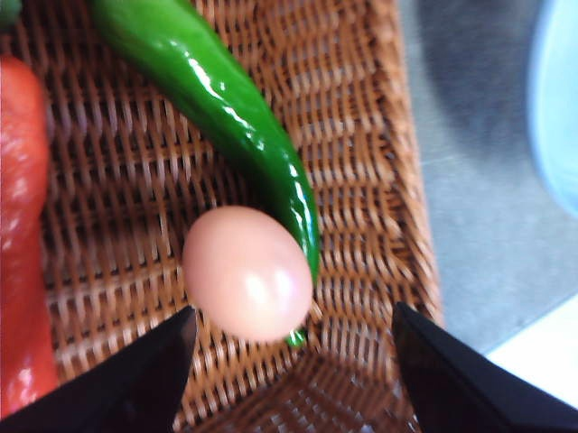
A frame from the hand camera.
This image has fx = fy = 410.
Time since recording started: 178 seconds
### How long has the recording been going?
178 seconds

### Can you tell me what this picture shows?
A brown woven basket holds a long green pepper, a long red vegetable and a pinkish egg-shaped object, with dark gripper fingers at the bottom of the view.

### Looking at this photo, what's the depth of the red vegetable at <20, 234>?
0.116 m

### camera to the long green pepper at <227, 118> distance pls
0.149 m

### Depth estimate for the basket at <379, 162>, please.
0.172 m

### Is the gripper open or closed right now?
The gripper is open.

